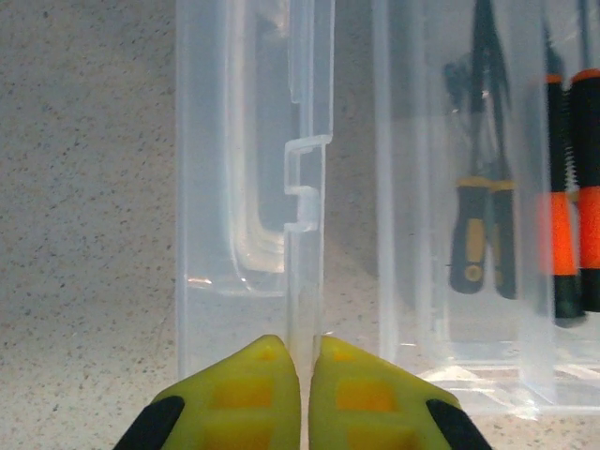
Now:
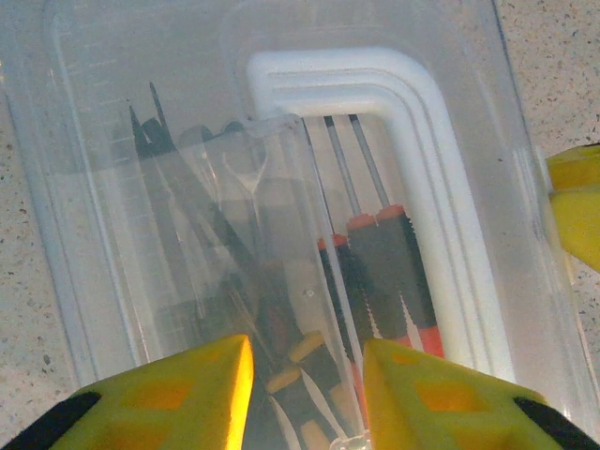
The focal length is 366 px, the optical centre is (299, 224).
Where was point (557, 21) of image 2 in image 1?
out of view
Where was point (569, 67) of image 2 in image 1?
out of view
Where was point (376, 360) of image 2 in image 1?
on the gripper
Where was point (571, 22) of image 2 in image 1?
out of view
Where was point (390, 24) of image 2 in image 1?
out of view
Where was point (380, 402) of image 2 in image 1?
on the gripper
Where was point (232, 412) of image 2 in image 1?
on the gripper
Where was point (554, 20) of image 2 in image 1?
out of view
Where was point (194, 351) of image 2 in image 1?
on the gripper
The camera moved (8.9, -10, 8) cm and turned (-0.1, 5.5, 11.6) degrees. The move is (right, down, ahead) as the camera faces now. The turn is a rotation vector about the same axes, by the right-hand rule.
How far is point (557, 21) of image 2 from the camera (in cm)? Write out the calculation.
Match in image 1: out of view, so can't triangulate
Depth by eye ≈ 23.7 cm
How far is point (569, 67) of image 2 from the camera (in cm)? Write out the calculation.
Match in image 1: out of view, so can't triangulate
Depth by eye ≈ 23.7 cm
